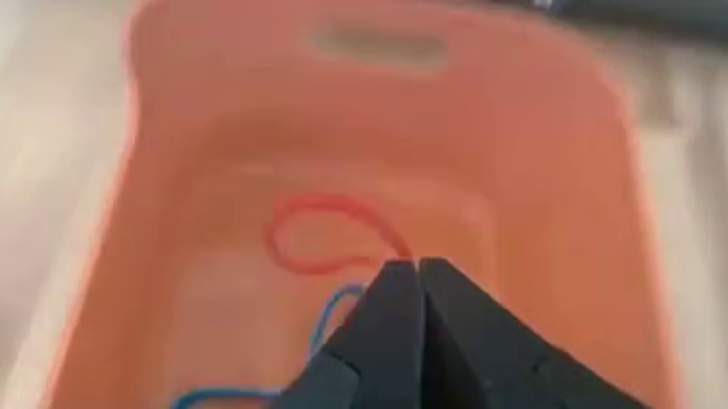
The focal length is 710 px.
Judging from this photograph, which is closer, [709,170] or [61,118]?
[61,118]

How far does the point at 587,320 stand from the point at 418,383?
0.474 feet

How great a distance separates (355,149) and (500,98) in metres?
0.057

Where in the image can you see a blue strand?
[320,327]

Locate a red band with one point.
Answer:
[327, 225]

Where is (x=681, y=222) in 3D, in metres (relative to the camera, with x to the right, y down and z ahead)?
(0.124, 0.007, 0.281)

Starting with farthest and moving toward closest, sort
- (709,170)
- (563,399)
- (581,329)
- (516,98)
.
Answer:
(709,170) > (516,98) > (581,329) > (563,399)

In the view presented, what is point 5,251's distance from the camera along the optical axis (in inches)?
9.11

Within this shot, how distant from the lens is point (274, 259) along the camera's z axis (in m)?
0.243

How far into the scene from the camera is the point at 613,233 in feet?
0.644

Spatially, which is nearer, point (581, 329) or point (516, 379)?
point (516, 379)

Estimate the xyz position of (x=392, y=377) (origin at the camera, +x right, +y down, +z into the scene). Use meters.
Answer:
(0.003, 0.017, 0.071)

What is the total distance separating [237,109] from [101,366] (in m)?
0.093

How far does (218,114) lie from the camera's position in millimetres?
238

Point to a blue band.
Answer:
(207, 394)

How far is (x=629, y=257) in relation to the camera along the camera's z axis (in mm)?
187

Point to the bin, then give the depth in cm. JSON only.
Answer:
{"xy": [194, 131], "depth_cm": 23.7}

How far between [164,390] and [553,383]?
0.552 feet

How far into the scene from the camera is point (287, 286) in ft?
0.783

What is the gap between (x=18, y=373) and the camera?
8.30 inches

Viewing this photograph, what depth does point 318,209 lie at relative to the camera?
0.256 meters
